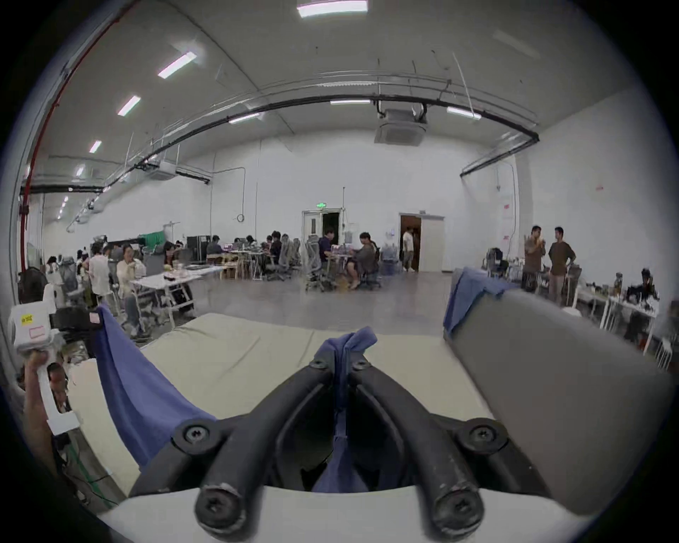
Less than 4 feet between the lens and the point at 472,358? Write 1 for yes and 0 for no. Answer: 1
How far is the point at 245,308 from the point at 438,261 (feet)? Roughly is fine. Spell it out. Answer: Twenty-one feet.
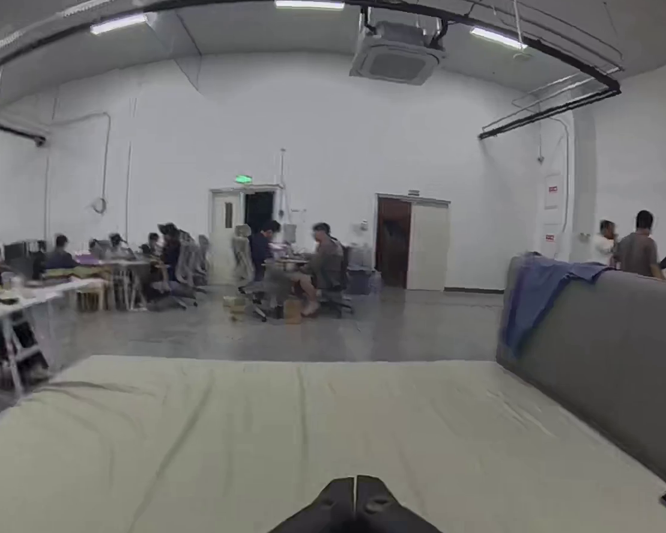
Less than 5 feet between the lens and the point at 239,352? Write 1 for yes and 0 for no. Answer: 0
How far is the point at 282,43 from the point at 378,194 (feet)? Roughly is fine. Spell it out. Answer: Thirteen feet.
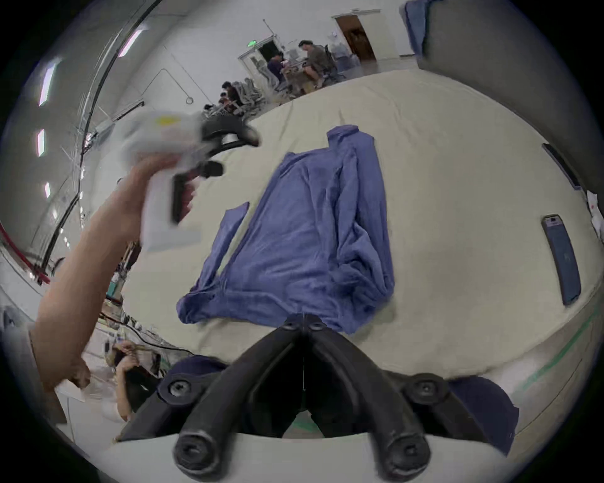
Less than 0.7 feet between the lens and the point at 247,190? Write 1 for yes and 0 for no. Answer: 0
